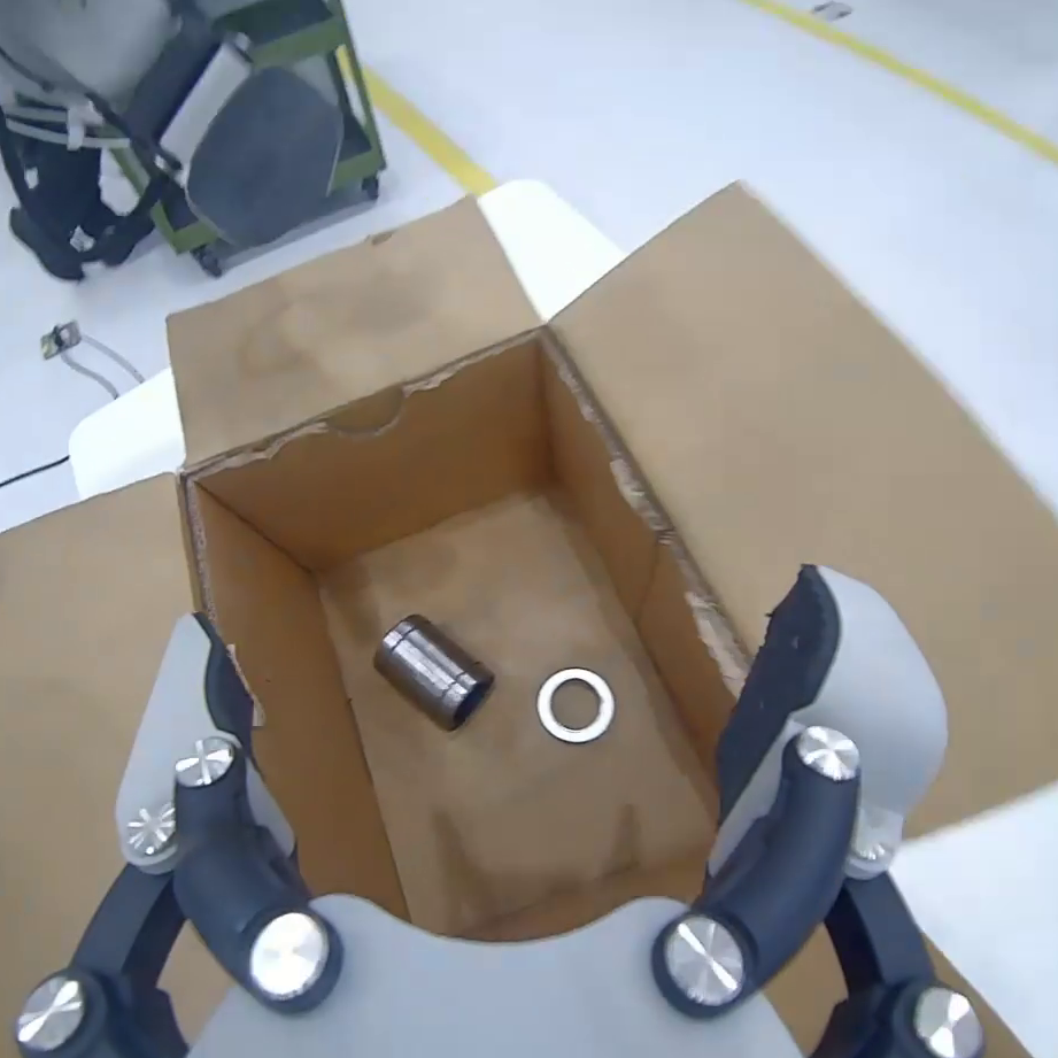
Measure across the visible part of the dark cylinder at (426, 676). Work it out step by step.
Real size ~ 4.9 cm
Edge pixels: (408, 700), (455, 641)
Apparent size = sqrt((455 - 408)**2 + (700 - 641)**2) = 75 px
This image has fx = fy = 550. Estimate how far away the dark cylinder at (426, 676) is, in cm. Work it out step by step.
Distance = focal length * real size / apparent size = 550 * 4.9 / 75 = 35.9 cm
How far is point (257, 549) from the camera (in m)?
0.356
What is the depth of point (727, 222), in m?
0.263
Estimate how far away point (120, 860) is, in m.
0.227
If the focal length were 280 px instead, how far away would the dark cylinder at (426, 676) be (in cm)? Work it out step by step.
Distance = focal length * real size / apparent size = 280 * 4.9 / 75 = 18.3 cm
